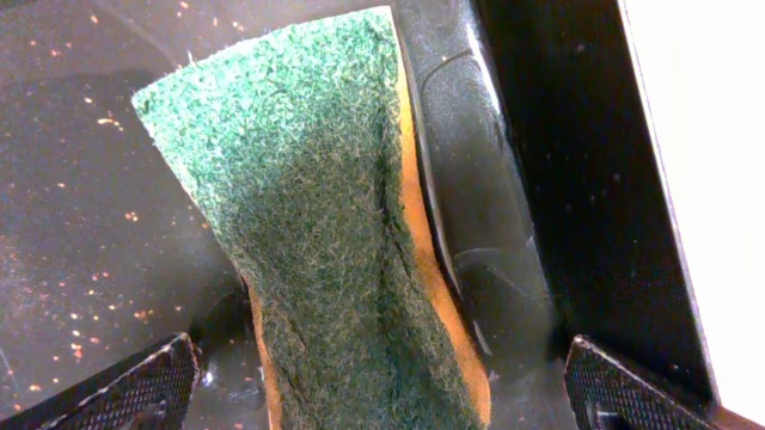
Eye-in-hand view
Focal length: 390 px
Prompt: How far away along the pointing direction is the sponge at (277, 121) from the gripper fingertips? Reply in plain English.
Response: Looking down the gripper's axis, the fingertips are behind the sponge at (277, 121) by 0.008 m.

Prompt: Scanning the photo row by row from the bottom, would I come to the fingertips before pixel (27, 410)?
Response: No.

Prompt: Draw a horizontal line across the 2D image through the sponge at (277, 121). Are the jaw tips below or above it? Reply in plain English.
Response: The jaw tips appear below the sponge at (277, 121) in the 2D image.

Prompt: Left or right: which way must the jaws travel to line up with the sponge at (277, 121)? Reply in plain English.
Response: Horizontally, the sponge at (277, 121) is offset from the gripper to the left.

